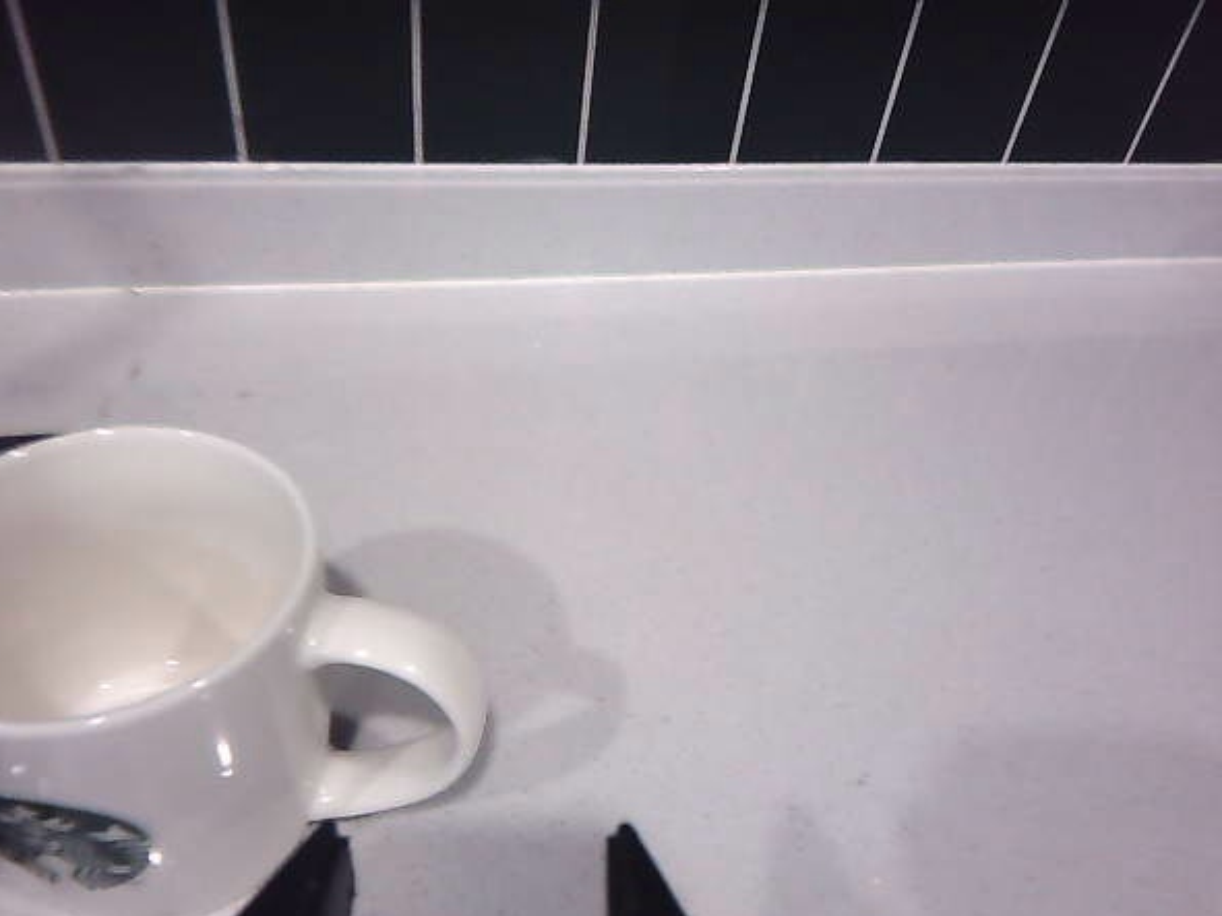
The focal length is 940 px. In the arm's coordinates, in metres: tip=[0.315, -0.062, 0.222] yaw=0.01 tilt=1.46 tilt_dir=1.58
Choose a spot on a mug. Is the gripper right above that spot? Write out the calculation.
Mug: at (120, 621)
Going straight down, the gripper lands: below the picture
Gap right in the picture: about -0.105 m
Gap up in the picture: about 0.121 m
Picture right, in the arm's axes = (cos(yaw), sin(yaw)) = (cos(0.01), sin(0.01)) = (1.000, 0.010)
Picture up, in the arm's axes = (-sin(yaw), cos(yaw)) = (-0.010, 1.000)
Move = gap right * picture right + gap up * picture up = -0.105 * (1.000, 0.010) + 0.121 * (-0.010, 1.000) = (-0.106, 0.120) m
Goal = tip + move = (0.315, -0.062) + (-0.106, 0.120) = (0.209, 0.058) m
Distance to move = sqrt((-0.106)^2 + 0.120^2) = 0.160 m
Lined up (within 0.02 m)? 0.160 >= 0.02, so no
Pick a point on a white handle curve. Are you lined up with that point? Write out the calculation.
White handle curve: at (350, 631)
Going straight down, the gripper lands: below the picture
Gap right in the picture: about -0.036 m
Gap up in the picture: about 0.088 m
Picture right, in the arm's axes = (cos(yaw), sin(yaw)) = (cos(0.01), sin(0.01)) = (1.000, 0.010)
Picture up, in the arm's axes = (-sin(yaw), cos(yaw)) = (-0.010, 1.000)
Move = gap right * picture right + gap up * picture up = -0.036 * (1.000, 0.010) + 0.088 * (-0.010, 1.000) = (-0.037, 0.088) m
Goal = tip + move = (0.315, -0.062) + (-0.037, 0.088) = (0.278, 0.026) m
Distance to move = sqrt((-0.037)^2 + 0.088^2) = 0.095 m
Lined up (within 0.02 m)? 0.095 >= 0.02, so no
